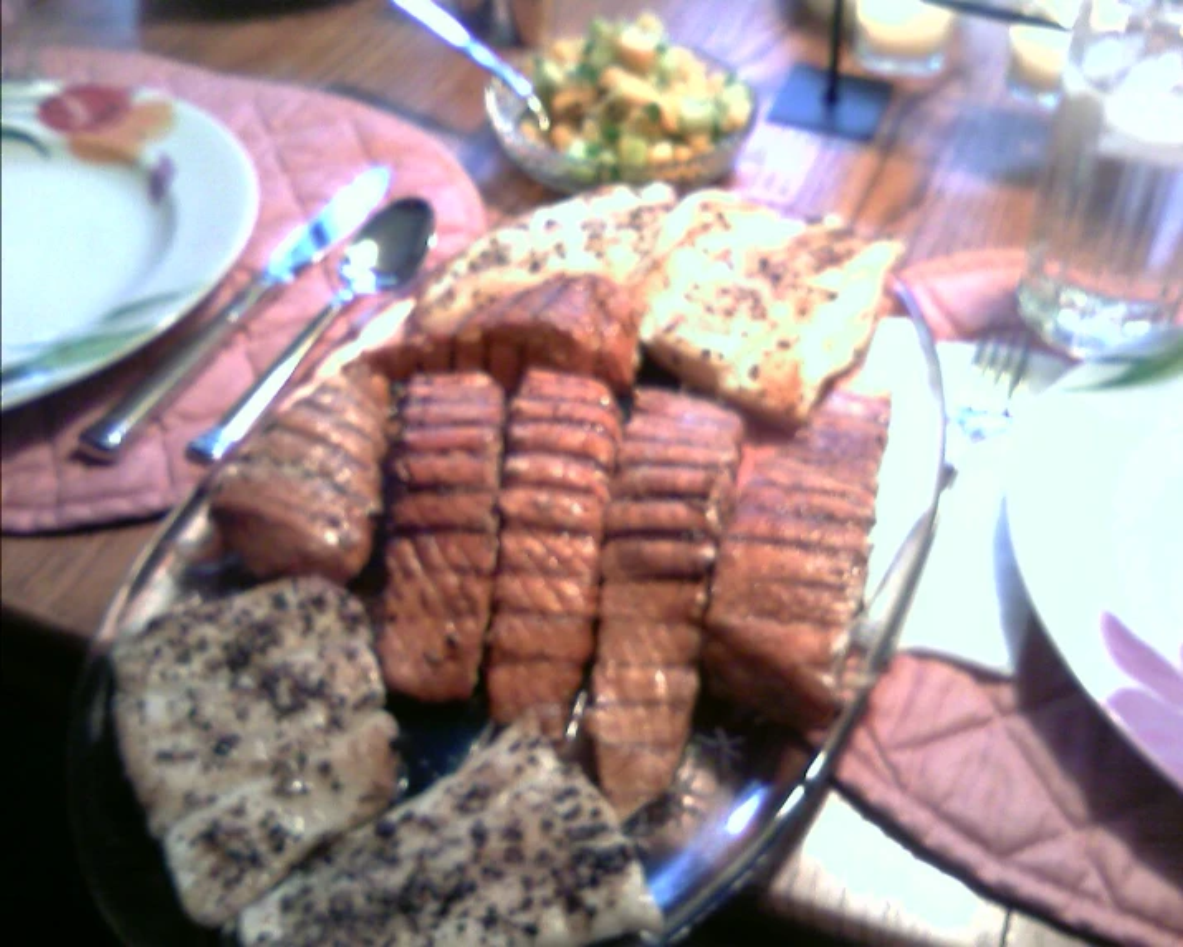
<question>Quick one: depth of the glass serving platter? No need to be exact.</question>
<answer>~51 centimetres.</answer>
<question>Out of the napkin located at x=973, y=533 and the silver knife, which one is the farther away?</question>
<answer>The silver knife.</answer>
<question>how far apart the silver knife located at x=237, y=310 and the napkin located at x=973, y=533
No need to be exact.</question>
<answer>~34 centimetres.</answer>
